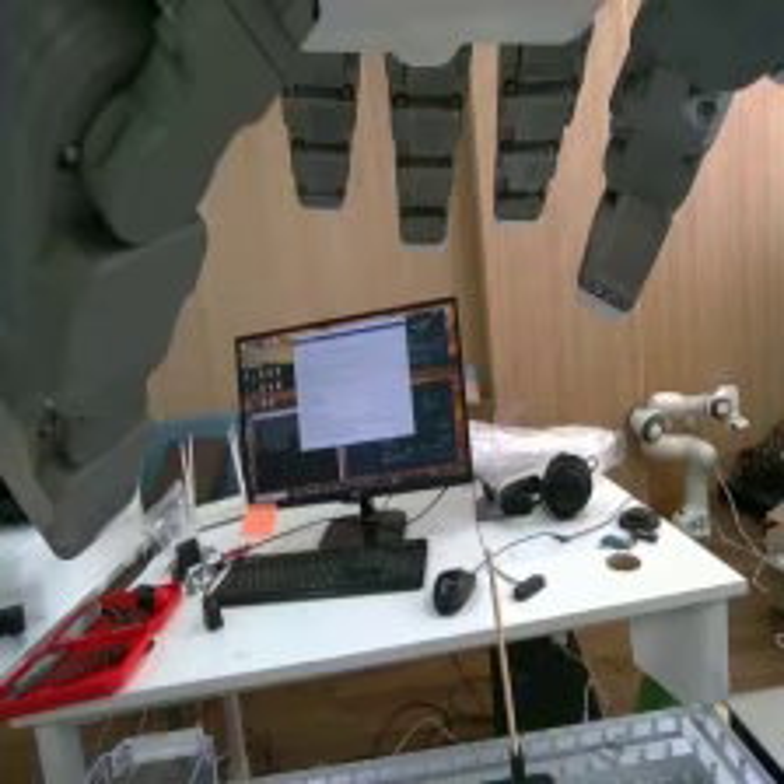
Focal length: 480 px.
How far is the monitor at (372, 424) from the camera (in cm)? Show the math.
True size ≈ 52.3 cm
Endpoints: (243, 436), (462, 416)
Size in the image = sqrt((462 - 243)^2 + (436 - 416)^2) = 220 px
Distance = focal length * true size / size in the image = 480 * 52.3 / 220 = 114.1 cm
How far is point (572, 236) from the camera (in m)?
2.60
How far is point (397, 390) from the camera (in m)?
1.10
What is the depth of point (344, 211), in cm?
273.2
